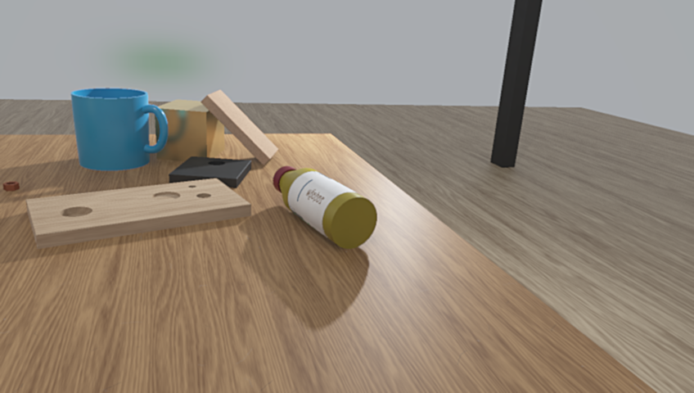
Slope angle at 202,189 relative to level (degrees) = 1
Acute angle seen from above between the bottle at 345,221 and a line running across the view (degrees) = 58
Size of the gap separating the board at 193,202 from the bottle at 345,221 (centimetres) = 3.1
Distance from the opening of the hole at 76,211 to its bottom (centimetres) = 0.7
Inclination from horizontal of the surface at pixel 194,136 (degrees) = 90
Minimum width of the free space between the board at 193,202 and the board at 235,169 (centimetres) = 0.6
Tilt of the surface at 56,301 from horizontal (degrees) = 0
